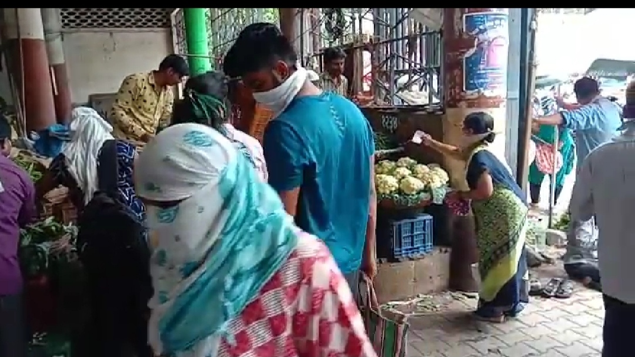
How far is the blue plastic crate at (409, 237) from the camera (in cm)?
403.5
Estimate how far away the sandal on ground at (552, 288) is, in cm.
411.7
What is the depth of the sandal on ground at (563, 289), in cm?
410.2
